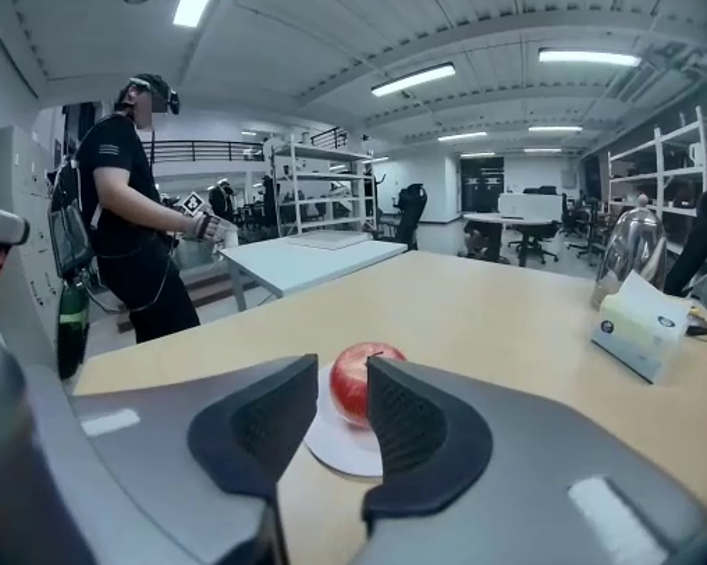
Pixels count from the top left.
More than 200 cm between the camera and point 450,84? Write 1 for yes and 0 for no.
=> 1
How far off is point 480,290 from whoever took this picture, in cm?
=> It's about 45 cm away.
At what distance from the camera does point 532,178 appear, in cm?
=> I'd estimate 370 cm.
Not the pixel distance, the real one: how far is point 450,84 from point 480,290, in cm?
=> They're about 392 cm apart.
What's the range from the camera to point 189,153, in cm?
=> 557 cm, roughly.
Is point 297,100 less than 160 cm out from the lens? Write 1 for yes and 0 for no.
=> 0
